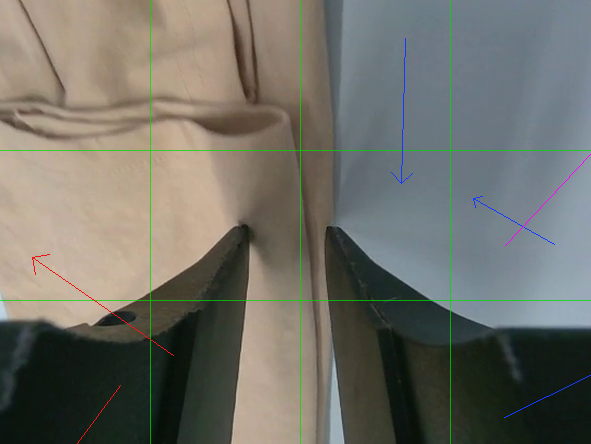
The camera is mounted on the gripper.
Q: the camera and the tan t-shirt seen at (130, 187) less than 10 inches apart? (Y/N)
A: Y
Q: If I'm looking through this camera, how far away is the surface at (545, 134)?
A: ~4 inches
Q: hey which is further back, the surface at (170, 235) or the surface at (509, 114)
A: The surface at (170, 235)
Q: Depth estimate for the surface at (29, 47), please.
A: ~7 inches
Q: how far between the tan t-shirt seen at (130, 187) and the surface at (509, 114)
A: ~6 inches
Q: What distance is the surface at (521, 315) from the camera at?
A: ~5 inches
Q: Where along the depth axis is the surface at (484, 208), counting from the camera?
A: ~5 inches
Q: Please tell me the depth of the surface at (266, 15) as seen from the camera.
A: ~5 inches
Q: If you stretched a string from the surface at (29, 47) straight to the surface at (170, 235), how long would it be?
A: ~4 inches
